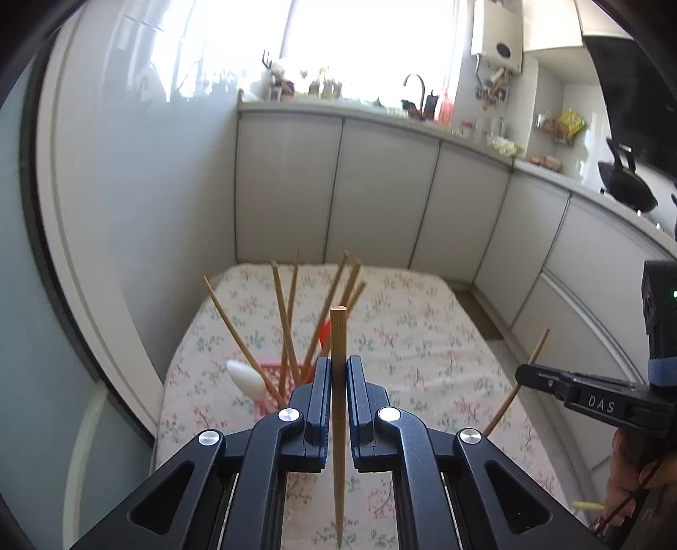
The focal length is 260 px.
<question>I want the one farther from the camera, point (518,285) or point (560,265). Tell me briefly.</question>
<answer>Point (518,285) lies farther out.</answer>
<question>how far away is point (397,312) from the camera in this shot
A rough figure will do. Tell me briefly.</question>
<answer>The depth is 58 centimetres.</answer>
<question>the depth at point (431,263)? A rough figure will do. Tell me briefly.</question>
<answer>About 122 centimetres.</answer>
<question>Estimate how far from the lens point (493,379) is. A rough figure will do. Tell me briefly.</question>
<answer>Estimated at 44 centimetres.</answer>
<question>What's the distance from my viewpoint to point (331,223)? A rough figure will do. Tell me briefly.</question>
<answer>Looks like 106 centimetres.</answer>
